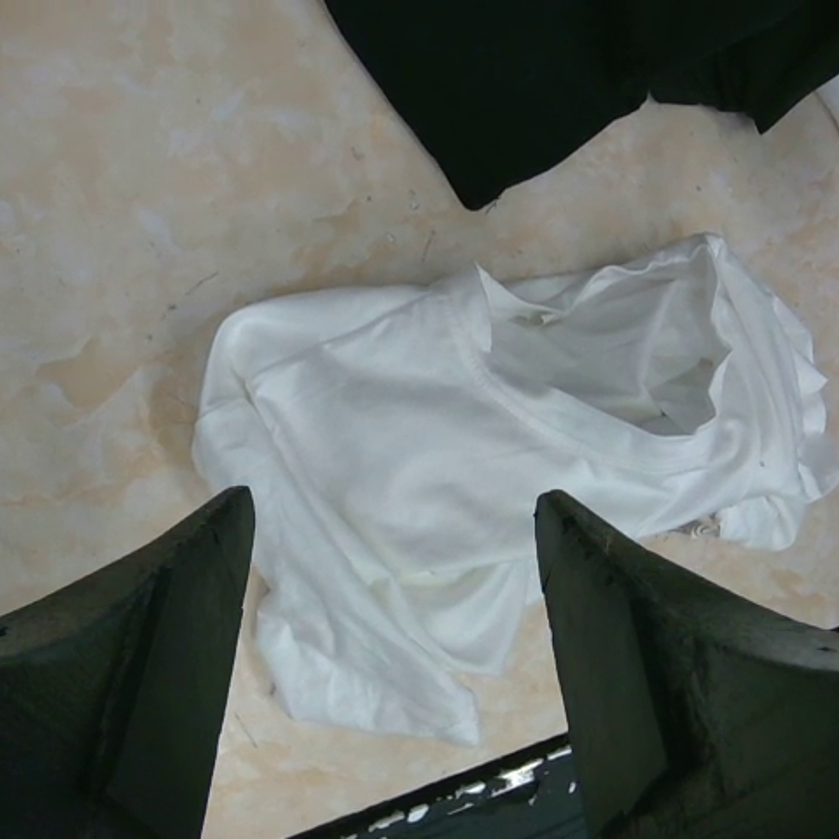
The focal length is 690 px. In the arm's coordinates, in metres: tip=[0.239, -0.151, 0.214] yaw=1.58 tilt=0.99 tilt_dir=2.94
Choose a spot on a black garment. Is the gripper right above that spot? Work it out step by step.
Black garment: pixel (506, 86)
Where the gripper would land: (291, 495)
Error right in the picture ≈ 0.121 m
Error up in the picture ≈ 0.225 m
Picture right, in the arm's axes = (cos(yaw), sin(yaw)) = (cos(1.58), sin(1.58)) = (-0.009, 1.000)
Picture up, in the arm's axes = (-sin(yaw), cos(yaw)) = (-1.000, -0.009)
Move = error right × picture right + error up × picture up = 0.121 × (-0.009, 1.000) + 0.225 × (-1.000, -0.009) = (-0.226, 0.119) m
Goal = tip + move = (0.239, -0.151) + (-0.226, 0.119) = (0.013, -0.032) m
Length of the move = √((-0.226)² + 0.119²) = 0.255 m
Lined up (within 0.02 m)? 0.255 ≥ 0.02, so no
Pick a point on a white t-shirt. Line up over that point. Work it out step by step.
White t-shirt: pixel (395, 423)
Where the gripper would land: (291, 495)
Error right in the picture ≈ 0.047 m
Error up in the picture ≈ 0.033 m
Picture right, in the arm's axes = (cos(yaw), sin(yaw)) = (cos(1.58), sin(1.58)) = (-0.009, 1.000)
Picture up, in the arm's axes = (-sin(yaw), cos(yaw)) = (-1.000, -0.009)
Move = error right × picture right + error up × picture up = 0.047 × (-0.009, 1.000) + 0.033 × (-1.000, -0.009) = (-0.033, 0.047) m
Goal = tip + move = (0.239, -0.151) + (-0.033, 0.047) = (0.206, -0.104) m
Length of the move = √((-0.033)² + 0.047²) = 0.057 m
Lined up before the move (within 0.02 m)? 0.057 ≥ 0.02, so no
